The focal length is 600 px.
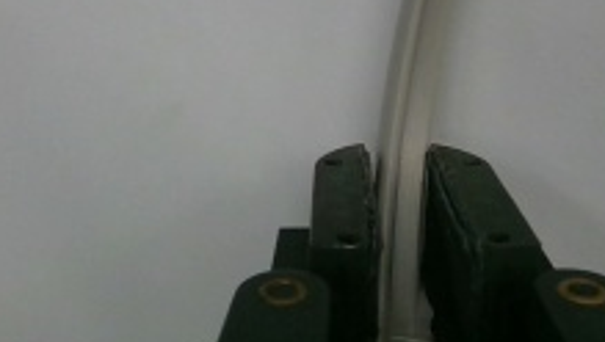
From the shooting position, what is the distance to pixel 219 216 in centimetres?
11.6

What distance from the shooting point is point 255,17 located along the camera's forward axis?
0.126 meters

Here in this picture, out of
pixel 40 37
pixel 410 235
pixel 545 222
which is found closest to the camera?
pixel 410 235

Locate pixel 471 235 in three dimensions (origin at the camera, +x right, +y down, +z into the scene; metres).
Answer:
(0.021, 0.008, 0.074)

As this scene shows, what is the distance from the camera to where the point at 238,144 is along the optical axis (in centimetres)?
12.0

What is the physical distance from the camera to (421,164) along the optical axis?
9.1cm

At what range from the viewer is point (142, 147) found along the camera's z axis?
12.2 centimetres

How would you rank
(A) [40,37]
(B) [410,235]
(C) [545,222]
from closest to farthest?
(B) [410,235] → (C) [545,222] → (A) [40,37]

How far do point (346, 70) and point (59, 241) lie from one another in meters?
0.065

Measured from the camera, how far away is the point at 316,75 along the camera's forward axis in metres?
0.122

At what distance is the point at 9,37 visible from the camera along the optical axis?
5.15 inches

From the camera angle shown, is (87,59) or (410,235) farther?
(87,59)

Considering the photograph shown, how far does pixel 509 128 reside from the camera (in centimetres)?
11.5

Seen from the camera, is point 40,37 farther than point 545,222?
Yes

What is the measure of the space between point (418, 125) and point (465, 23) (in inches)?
1.60

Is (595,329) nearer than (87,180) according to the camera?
Yes

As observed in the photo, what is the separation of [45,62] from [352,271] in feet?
0.290

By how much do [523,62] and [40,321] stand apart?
105 millimetres

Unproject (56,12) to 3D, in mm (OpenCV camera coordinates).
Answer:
(-52, -34, 131)

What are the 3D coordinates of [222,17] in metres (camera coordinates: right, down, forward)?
(-0.017, -0.032, 0.127)

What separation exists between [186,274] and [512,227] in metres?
0.064

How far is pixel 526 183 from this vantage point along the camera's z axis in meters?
0.112
